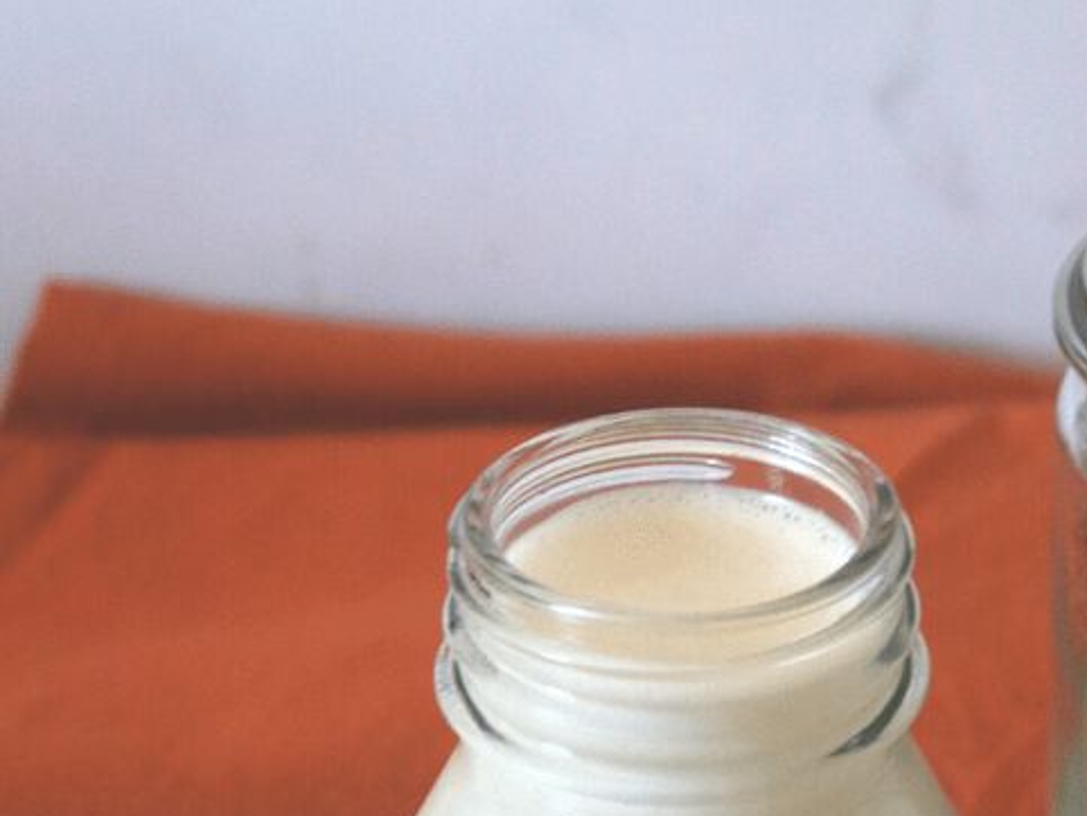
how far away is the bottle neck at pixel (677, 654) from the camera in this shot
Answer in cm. 48.8 cm.
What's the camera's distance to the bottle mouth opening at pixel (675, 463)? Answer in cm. 52.1 cm.
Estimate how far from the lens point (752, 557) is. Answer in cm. 51.1 cm.
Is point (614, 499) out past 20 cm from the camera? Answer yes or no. Yes.
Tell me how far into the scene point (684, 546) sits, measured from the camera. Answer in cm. 51.3 cm.
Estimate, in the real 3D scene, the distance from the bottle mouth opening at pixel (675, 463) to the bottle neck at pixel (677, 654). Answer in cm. 4.0 cm.
